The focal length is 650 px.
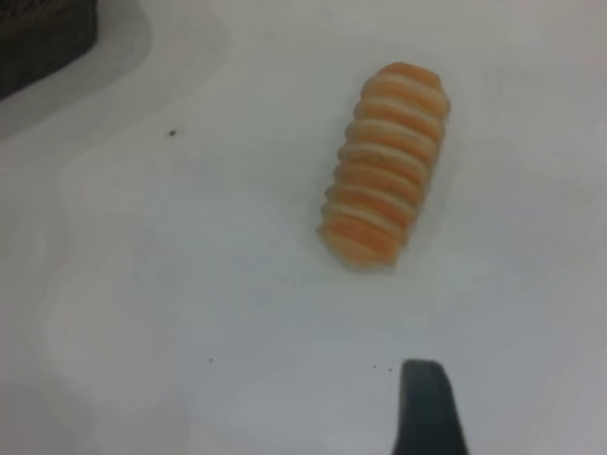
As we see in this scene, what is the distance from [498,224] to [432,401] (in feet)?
1.154

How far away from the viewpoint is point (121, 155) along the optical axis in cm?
48.7

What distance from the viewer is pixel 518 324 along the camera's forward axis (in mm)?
412

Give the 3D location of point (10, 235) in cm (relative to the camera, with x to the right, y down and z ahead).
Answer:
(-21.0, 0.6, 47.2)

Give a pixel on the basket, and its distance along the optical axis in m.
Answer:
(32, 31), 0.471 m

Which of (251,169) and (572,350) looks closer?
(572,350)

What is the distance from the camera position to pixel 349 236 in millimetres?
405

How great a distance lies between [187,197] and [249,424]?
16.6 centimetres

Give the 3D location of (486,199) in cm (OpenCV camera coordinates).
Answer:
(12.5, -1.9, 44.5)

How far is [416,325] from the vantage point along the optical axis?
1.373 feet

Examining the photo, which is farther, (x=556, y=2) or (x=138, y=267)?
(x=556, y=2)

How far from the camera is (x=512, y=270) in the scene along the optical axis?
425 mm

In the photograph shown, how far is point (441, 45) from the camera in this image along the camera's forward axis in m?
0.494

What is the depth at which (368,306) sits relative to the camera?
1.399ft

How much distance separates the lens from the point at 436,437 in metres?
0.095

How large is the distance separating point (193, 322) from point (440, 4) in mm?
304

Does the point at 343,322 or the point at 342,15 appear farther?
the point at 342,15

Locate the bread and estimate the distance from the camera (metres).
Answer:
[385,181], 0.412 metres

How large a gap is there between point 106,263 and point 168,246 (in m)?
0.045
